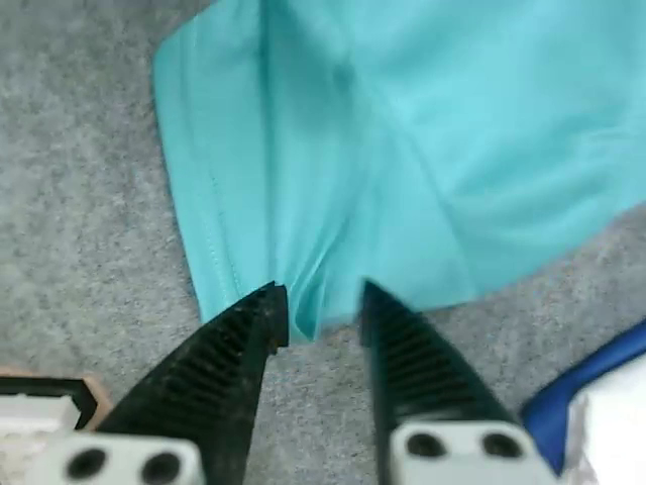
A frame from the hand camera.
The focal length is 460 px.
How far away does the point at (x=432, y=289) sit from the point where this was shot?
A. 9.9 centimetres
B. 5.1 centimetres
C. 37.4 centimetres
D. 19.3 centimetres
D
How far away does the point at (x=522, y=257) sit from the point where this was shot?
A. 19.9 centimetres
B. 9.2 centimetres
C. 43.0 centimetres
A
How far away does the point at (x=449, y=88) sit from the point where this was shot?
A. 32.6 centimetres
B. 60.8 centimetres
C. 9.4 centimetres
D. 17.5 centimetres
D
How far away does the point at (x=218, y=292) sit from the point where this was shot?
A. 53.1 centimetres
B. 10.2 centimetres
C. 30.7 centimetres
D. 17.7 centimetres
D
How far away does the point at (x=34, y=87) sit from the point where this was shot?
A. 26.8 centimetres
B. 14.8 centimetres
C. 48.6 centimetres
B
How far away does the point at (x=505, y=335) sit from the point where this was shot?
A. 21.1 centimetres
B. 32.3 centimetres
A
